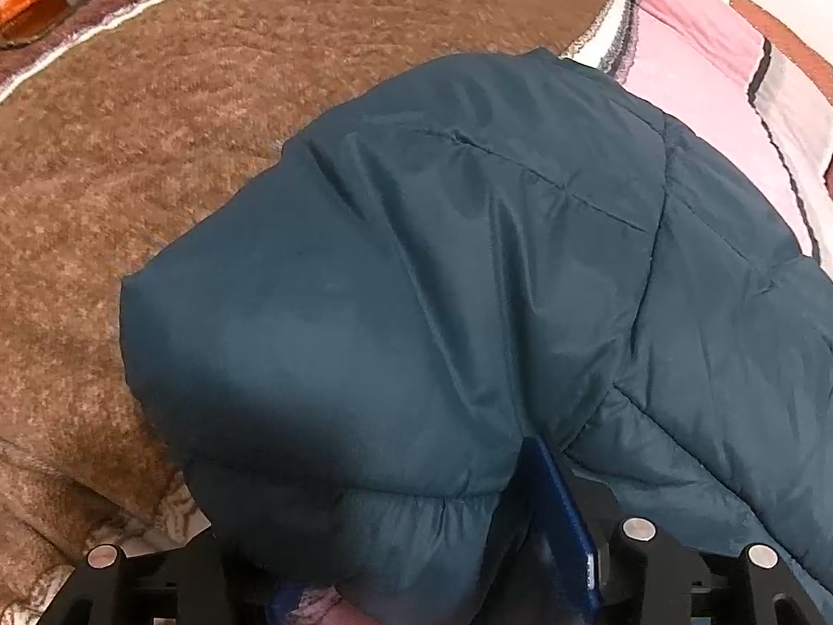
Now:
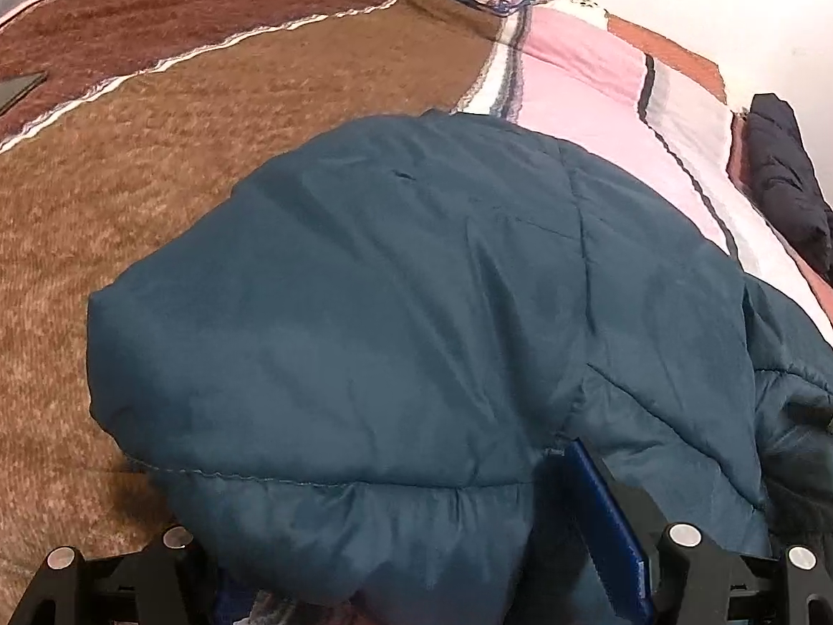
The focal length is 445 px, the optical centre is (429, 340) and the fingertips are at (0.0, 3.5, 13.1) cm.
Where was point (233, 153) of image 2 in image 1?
[324, 64]
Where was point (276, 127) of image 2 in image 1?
[375, 42]
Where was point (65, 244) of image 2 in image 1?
[134, 140]
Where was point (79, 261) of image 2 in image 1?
[148, 159]
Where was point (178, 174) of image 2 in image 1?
[264, 79]
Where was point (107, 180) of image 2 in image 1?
[187, 77]
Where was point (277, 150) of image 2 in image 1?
[372, 66]
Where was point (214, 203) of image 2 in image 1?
[298, 114]
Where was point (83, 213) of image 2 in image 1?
[157, 109]
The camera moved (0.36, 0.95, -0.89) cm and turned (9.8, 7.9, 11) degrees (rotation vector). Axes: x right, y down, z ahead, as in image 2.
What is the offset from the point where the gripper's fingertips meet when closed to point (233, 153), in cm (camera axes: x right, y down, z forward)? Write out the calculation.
In image 1: (324, 64)
Lens distortion: too large to triangulate
Estimated depth ≈ 24.9 cm
Right of the camera ≈ -12.7 cm
Down from the camera ≈ -12.0 cm
Offset = (right, down, depth) - fingertips = (-12.7, -12.0, 24.9) - (0.0, 3.5, 13.1) = (-12.7, -15.5, 11.8) cm
Between the fingers? no
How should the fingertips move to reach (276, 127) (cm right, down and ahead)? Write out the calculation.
In image 1: (375, 42)
Lens distortion: too large to triangulate
Estimated depth ≈ 28.5 cm
Right of the camera ≈ -11.2 cm
Down from the camera ≈ -15.6 cm
Offset = (right, down, depth) - fingertips = (-11.2, -15.6, 28.5) - (0.0, 3.5, 13.1) = (-11.2, -19.1, 15.4) cm
Between the fingers? no
